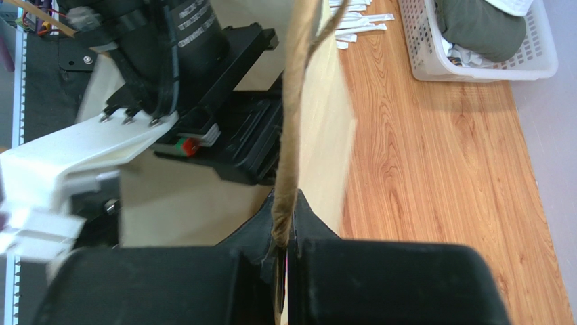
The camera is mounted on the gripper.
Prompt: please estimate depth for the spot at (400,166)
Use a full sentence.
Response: In this image, the depth of the spot at (400,166) is roughly 51 cm.

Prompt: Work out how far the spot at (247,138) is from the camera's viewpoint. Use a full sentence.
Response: The spot at (247,138) is at a depth of 13 cm.

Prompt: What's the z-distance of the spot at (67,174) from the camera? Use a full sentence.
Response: In camera coordinates, the spot at (67,174) has a depth of 11 cm.

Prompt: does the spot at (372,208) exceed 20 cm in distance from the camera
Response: yes

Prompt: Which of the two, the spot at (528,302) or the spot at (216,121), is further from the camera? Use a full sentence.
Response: Comparing how far the spot at (528,302) and the spot at (216,121) are from the camera, the farther is the spot at (528,302).

